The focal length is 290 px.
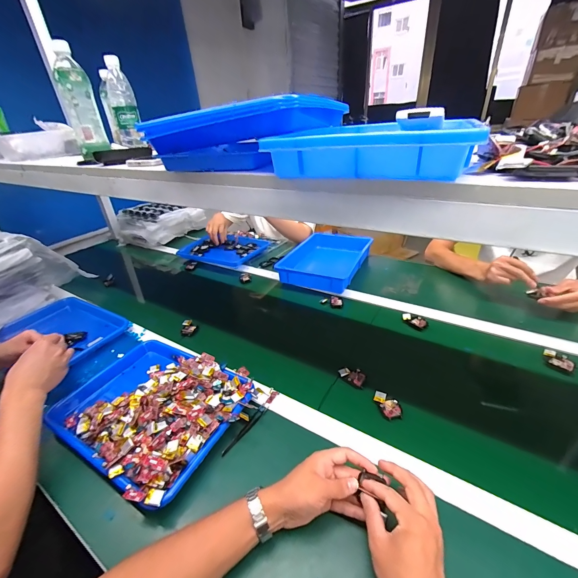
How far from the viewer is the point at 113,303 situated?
1086mm

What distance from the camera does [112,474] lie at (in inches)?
17.11

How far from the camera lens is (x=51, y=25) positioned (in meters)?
1.152

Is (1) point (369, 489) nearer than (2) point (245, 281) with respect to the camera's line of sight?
Yes

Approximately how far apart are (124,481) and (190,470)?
93 millimetres

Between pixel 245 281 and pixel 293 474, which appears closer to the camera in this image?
pixel 293 474

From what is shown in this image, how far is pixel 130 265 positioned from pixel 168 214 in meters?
0.414

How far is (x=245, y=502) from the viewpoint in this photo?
0.372 metres

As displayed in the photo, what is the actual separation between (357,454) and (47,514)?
0.529 metres

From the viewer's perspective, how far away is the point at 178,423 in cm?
47.8

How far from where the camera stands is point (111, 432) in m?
0.490

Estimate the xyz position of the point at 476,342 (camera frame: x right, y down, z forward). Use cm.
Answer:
(44.3, 12.7, 69.9)

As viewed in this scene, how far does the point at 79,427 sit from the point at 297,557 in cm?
42.7

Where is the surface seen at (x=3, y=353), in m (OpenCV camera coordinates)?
(-0.607, 0.137, 0.627)

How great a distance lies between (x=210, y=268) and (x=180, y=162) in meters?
0.687

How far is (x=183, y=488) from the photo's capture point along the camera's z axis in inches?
17.52

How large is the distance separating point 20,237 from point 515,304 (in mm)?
1478

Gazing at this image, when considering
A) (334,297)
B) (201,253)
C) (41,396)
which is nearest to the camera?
(41,396)

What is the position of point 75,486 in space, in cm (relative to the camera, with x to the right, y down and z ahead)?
(-33.0, 30.5, 45.5)

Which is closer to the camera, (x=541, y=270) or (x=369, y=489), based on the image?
(x=369, y=489)

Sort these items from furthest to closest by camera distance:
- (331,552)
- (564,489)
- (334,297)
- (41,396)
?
(334,297) → (41,396) → (564,489) → (331,552)

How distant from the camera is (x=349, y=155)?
0.982 ft

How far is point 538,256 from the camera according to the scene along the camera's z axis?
0.931 meters
